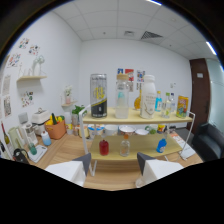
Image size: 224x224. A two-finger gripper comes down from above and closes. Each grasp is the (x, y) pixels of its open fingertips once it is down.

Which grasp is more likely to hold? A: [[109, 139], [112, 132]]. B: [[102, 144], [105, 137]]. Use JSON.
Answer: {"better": "B", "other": "misses"}

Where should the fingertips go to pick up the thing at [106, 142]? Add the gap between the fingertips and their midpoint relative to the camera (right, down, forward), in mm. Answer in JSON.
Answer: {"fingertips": [[95, 141], [111, 140]], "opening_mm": 62, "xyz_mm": [-33, 111, 331]}

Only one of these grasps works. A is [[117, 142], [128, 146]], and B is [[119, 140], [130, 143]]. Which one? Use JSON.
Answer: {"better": "B", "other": "misses"}

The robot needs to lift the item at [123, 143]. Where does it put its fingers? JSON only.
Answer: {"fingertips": [[118, 142], [133, 141]]}

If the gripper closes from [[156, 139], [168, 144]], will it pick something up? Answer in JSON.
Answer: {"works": false, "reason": "misses"}

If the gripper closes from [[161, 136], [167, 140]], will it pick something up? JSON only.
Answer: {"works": true}

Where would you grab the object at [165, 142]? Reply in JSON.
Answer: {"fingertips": [[157, 136], [169, 142]]}

